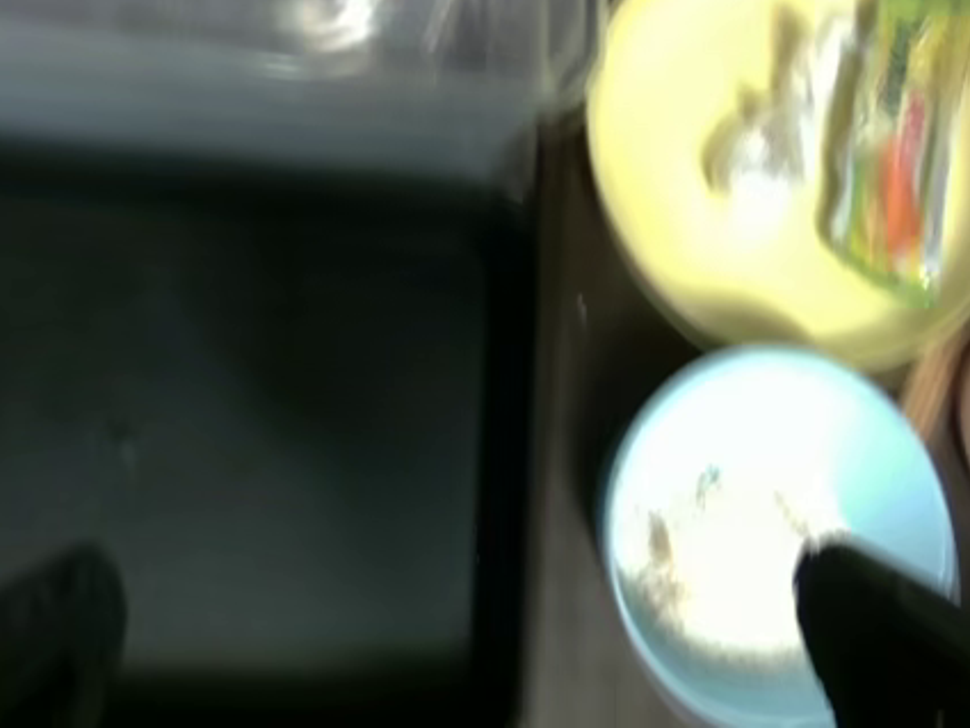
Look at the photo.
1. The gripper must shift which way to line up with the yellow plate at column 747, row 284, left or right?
right
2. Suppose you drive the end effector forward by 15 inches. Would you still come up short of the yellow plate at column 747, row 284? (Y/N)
N
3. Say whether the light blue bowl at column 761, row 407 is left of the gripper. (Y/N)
N
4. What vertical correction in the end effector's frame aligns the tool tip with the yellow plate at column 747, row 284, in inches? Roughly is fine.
down: 2
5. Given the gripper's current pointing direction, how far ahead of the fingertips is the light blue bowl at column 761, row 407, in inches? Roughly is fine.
6
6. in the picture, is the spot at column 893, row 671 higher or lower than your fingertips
lower
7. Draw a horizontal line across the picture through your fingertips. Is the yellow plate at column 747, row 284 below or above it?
above
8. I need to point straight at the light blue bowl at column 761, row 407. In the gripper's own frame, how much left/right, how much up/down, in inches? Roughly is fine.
right: 4, down: 3
